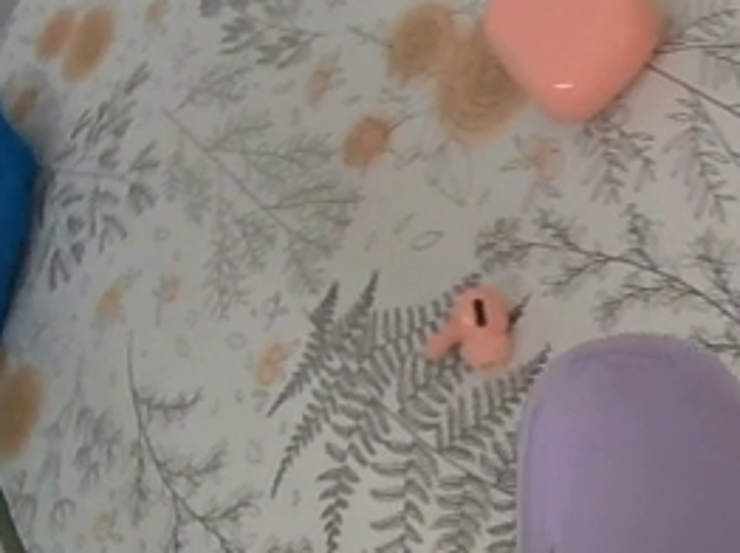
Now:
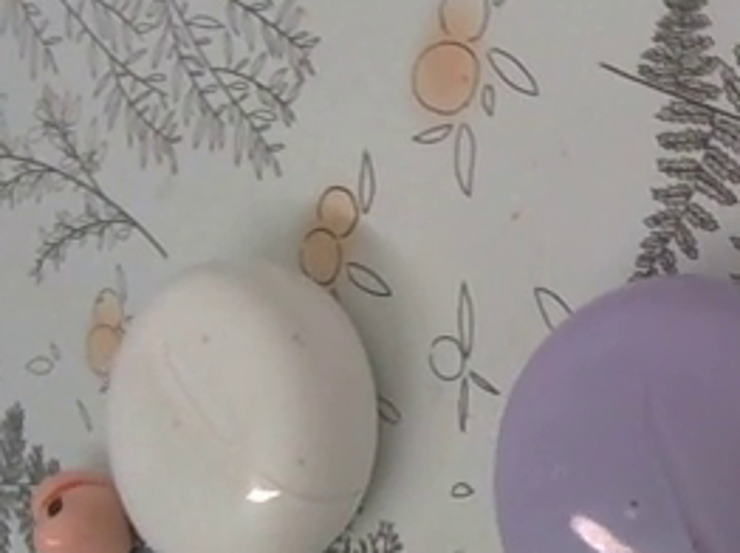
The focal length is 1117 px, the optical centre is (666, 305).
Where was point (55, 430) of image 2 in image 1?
hidden
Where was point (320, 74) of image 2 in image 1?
out of view
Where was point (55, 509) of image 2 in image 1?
out of view
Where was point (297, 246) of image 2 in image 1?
out of view
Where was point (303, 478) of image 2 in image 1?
out of view
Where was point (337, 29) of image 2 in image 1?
out of view
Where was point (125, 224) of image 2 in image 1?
out of view
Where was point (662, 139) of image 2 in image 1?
out of view
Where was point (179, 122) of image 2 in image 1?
out of view
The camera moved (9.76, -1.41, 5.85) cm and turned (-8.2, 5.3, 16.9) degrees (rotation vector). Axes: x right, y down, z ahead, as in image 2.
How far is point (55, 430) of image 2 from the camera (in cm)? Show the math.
Match in image 1: hidden, so can't triangulate
Depth ~ 21.8 cm
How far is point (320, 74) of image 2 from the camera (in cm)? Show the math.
Match in image 1: out of view, so can't triangulate
Depth ~ 18.0 cm
